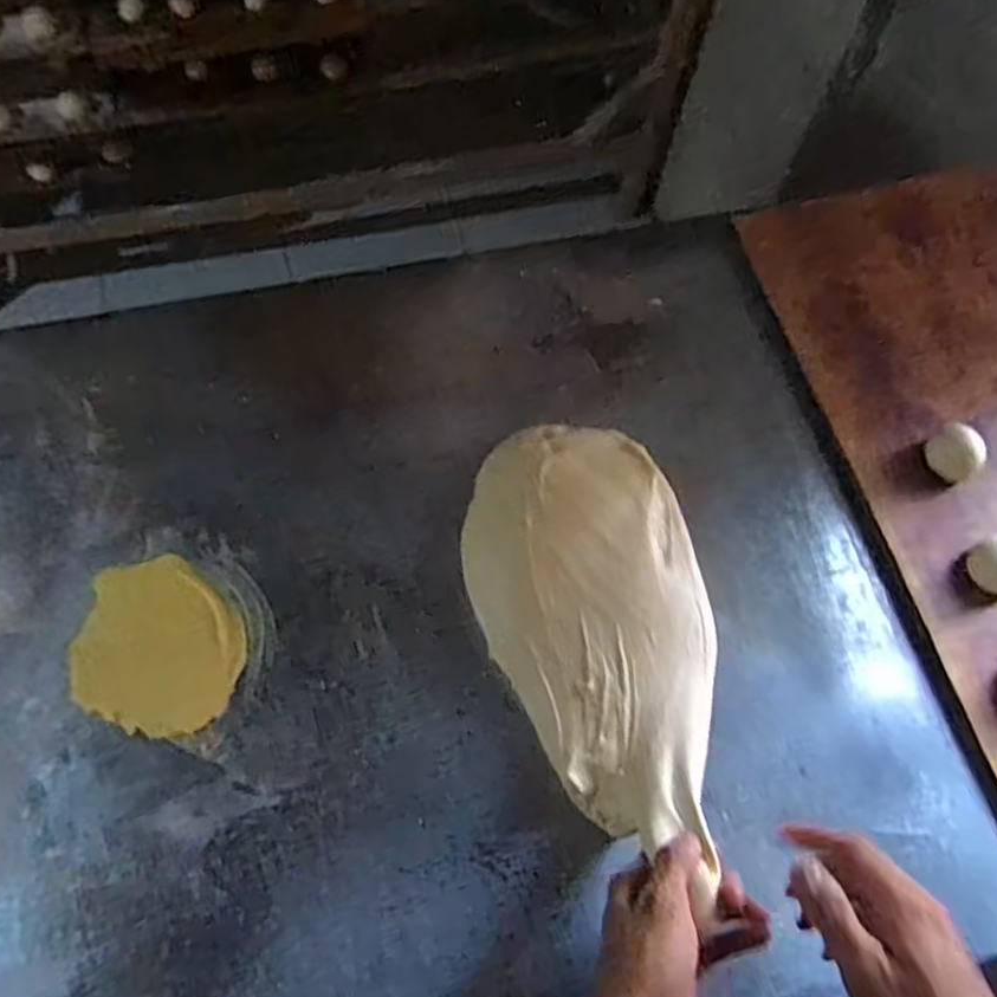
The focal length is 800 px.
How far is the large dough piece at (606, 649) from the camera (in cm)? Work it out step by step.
Opposite edges: (536, 427), (704, 934)
True span ≈ 36.5 cm
Span in the image = √((704 − 536)² + (934 − 427)²) = 534 px
Depth = focal length × true span / span in the image = 800 × 36.5 / 534 = 54.7 cm
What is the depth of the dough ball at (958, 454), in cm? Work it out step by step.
Opposite edges: (928, 470), (981, 435)
True span ≈ 4.9 cm
Span in the image = √((981 − 928)² + (470 − 435)²) = 64 px
Depth = focal length × true span / span in the image = 800 × 4.9 / 64 = 61.3 cm
